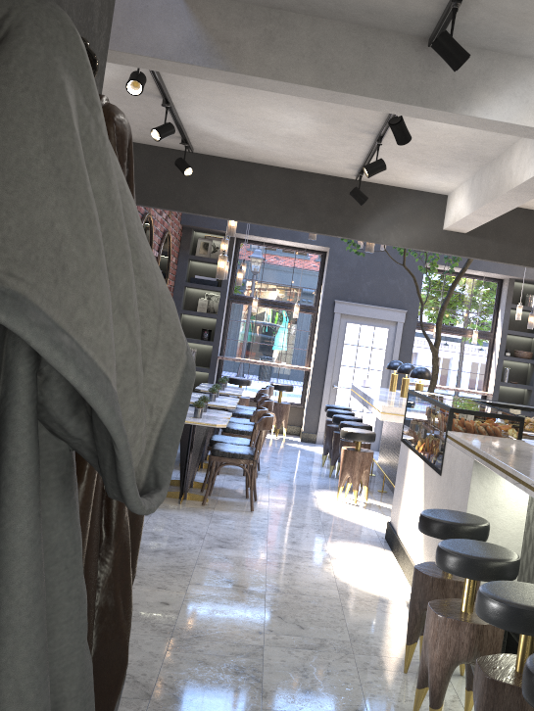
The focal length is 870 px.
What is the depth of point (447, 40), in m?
3.25
